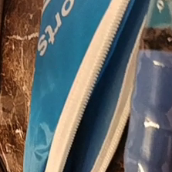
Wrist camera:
<question>In this photo, does the point at x=22, y=52 lie less than 20 cm from the point the shot was taken from? True or false?</question>
<answer>False.</answer>
<question>I'm trying to figure out if the point at x=112, y=111 or the handle near x=156, y=145 is closer to the camera. Which?</question>
<answer>The handle near x=156, y=145.</answer>
<question>Which of the point at x=160, y=151 or the point at x=0, y=93 is the shorter distance from the camera?</question>
<answer>The point at x=160, y=151.</answer>
<question>What's the camera's distance to the point at x=165, y=140?</question>
<answer>8.9 cm.</answer>
<question>distance from camera to the point at x=109, y=24?</question>
<answer>11.9 cm.</answer>
<question>Where along the depth axis is the point at x=139, y=73, counting from the camera?</question>
<answer>9.8 cm.</answer>
<question>If you stretched a string from the handle near x=156, y=145 straight to the point at x=22, y=52, how long would it be?</question>
<answer>25.3 cm.</answer>
